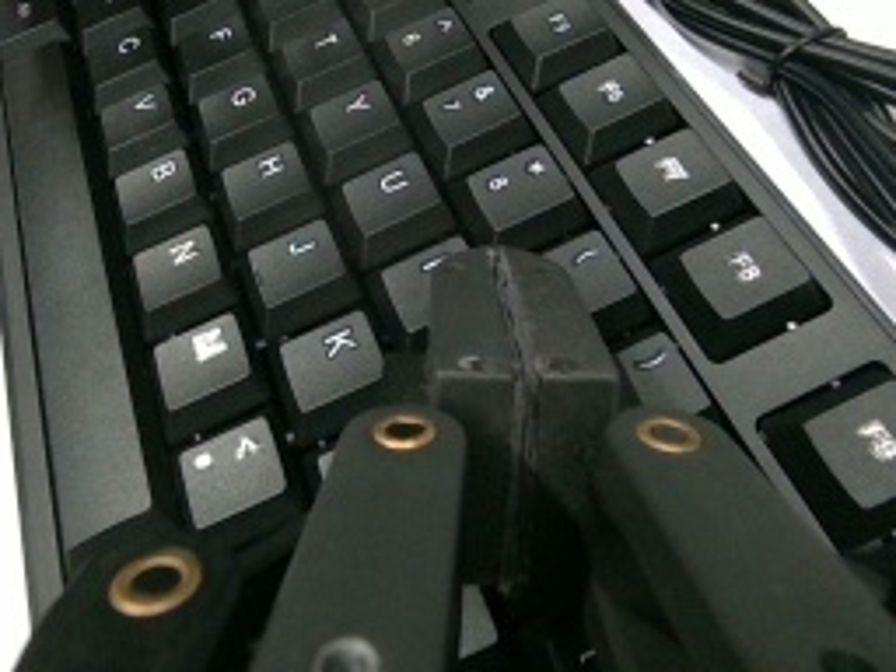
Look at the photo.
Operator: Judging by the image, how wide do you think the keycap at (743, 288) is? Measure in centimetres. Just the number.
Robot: 1.7
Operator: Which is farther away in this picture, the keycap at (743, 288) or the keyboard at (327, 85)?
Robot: keyboard
